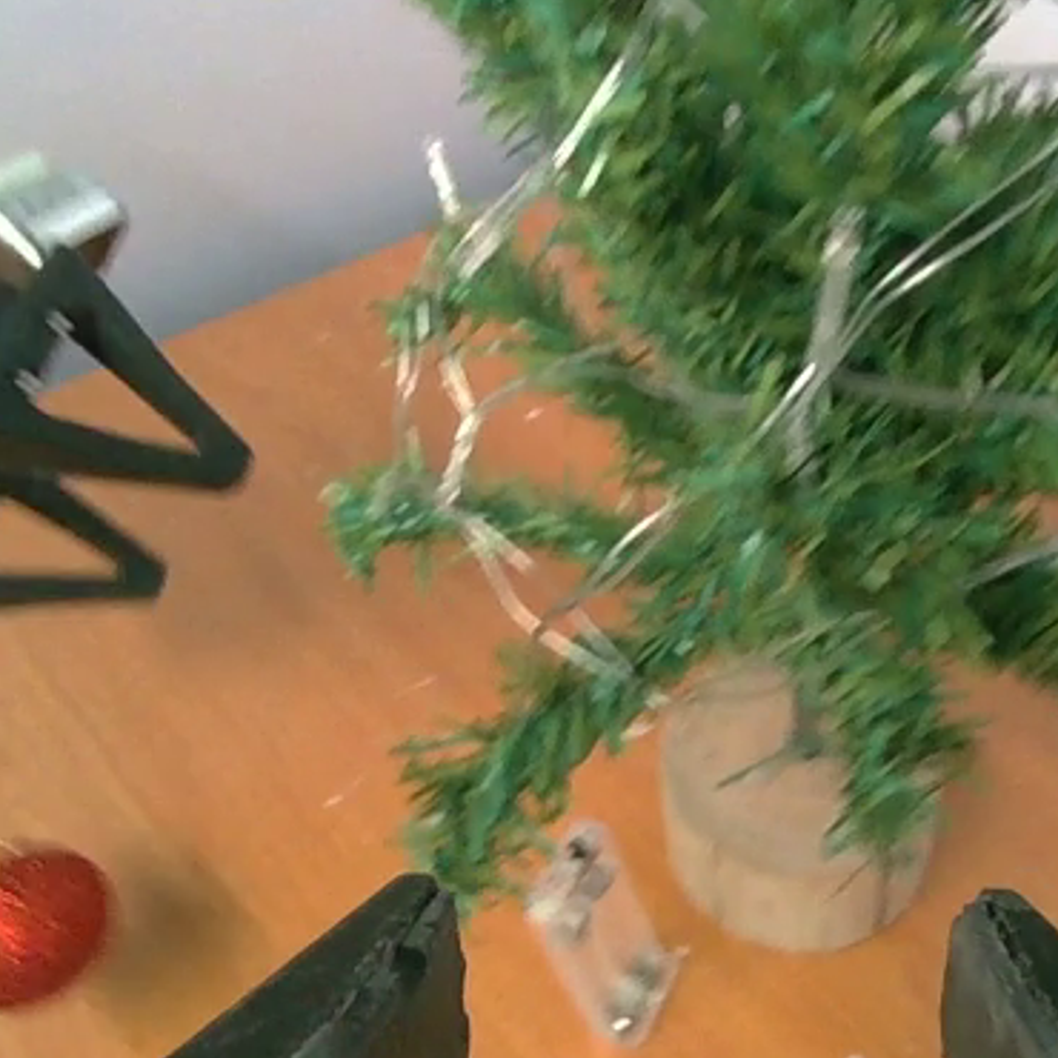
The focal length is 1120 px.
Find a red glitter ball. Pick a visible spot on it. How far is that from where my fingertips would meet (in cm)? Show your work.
Where the fingertips would meet: at (716, 927), depth ≈ 9.6 cm
Red glitter ball: at (24, 916), depth ≈ 32.7 cm
Ahead = object depth − fingertip depth = 32.7 − 9.6 = 23.1 cm
Right of the fingertips ≈ -20.1 cm
Down from the fingertips ≈ 7.7 cm
Straight-line distance = √(ahead² + right² + down²) = √(23.1² + (-20.1)² + 7.7²) = 31.6 cm
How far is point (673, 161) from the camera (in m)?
0.179
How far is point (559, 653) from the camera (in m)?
0.260
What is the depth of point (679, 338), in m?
0.227
